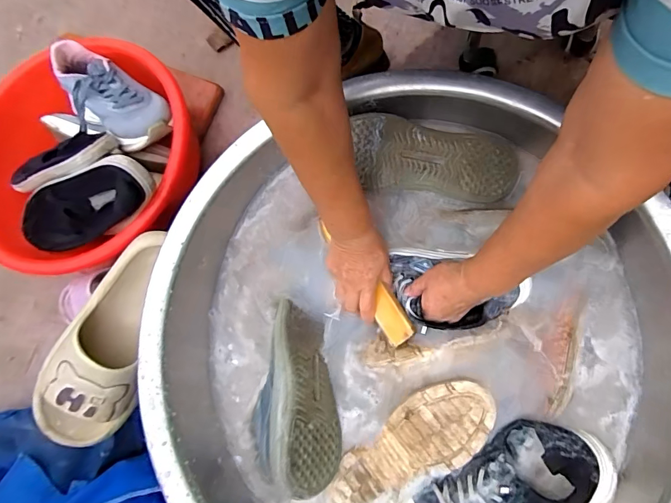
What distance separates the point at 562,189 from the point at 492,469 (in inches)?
13.64

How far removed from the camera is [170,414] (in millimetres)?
524

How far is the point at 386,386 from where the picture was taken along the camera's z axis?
1.734 ft

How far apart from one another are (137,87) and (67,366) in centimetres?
41.4

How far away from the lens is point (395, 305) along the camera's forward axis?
0.537 meters

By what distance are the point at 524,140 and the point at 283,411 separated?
0.487 meters

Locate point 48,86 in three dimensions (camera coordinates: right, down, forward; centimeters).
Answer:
(-51.3, -30.3, 75.5)

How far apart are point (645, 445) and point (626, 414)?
3.6 centimetres

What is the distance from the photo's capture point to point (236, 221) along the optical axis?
59.7 centimetres

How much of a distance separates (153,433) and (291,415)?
6.34 inches

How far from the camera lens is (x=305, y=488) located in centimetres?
48.6

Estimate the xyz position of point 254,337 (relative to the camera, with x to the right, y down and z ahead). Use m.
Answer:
(-0.109, 0.117, 0.581)

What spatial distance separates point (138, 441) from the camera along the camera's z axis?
2.240 ft

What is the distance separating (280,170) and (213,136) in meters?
0.237

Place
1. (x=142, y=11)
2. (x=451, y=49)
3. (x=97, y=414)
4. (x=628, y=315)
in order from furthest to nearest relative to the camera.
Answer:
(x=142, y=11), (x=451, y=49), (x=97, y=414), (x=628, y=315)

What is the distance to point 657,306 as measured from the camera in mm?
422

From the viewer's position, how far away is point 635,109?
0.206 metres

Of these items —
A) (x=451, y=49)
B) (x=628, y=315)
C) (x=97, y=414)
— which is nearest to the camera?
(x=628, y=315)

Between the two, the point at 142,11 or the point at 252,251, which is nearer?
the point at 252,251

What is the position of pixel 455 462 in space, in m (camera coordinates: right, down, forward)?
(0.147, 0.251, 0.483)

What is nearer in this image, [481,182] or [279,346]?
[481,182]

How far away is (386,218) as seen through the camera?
0.558m
